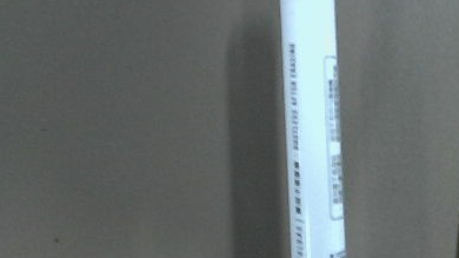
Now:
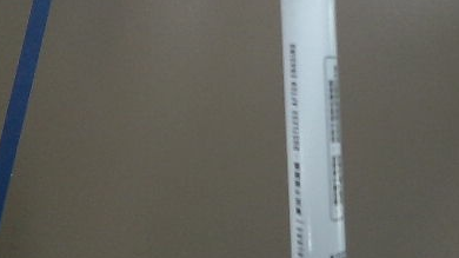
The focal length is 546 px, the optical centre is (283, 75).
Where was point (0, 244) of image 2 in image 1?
out of view
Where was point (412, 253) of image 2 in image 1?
[118, 62]
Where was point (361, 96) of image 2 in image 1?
out of view
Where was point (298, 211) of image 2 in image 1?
moved
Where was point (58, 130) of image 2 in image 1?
out of view
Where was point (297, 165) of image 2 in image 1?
moved
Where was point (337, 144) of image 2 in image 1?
moved
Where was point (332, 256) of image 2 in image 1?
moved
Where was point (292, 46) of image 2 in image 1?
moved
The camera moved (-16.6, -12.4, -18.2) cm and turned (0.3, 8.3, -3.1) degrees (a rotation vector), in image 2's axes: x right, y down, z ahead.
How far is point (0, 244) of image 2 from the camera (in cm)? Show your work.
Same point in image 1: out of view, so can't triangulate
Depth by eye ≈ 30.4 cm
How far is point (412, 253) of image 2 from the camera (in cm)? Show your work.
Same point in image 1: (118, 62)
Lens distortion: small
Without the rotation = (118, 62) rotated by (-0.3, -8.3, 3.1) degrees = (28, 53)
Disparity in x = 28 − 412 = -384 px
Pixels from centre = 28 − 283 = -255 px
Depth = (focal length × move right − pixels from centre × move ahead) ÷ disparity = (546 × (-16.6) − (-255) × (-18.2)) ÷ (-384) = (-9063.6 − 4641) ÷ (-384) = -13704.6 ÷ (-384) = 35.7 cm
